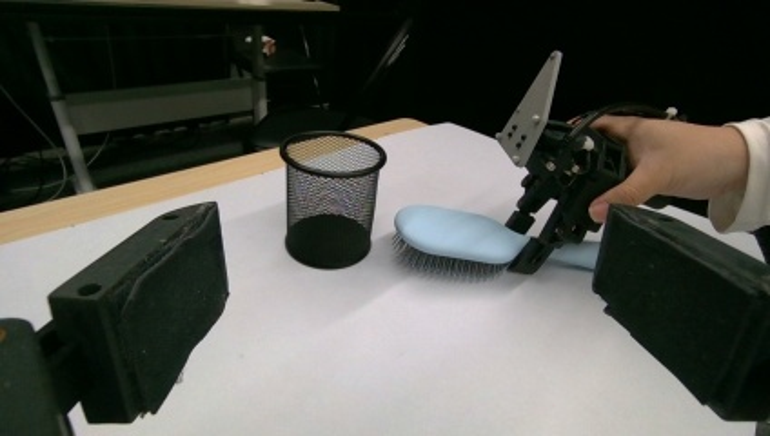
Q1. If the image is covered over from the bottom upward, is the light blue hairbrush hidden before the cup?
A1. yes

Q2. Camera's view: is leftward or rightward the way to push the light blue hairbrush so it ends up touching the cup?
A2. leftward

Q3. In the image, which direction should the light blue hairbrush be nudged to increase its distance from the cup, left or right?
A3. right

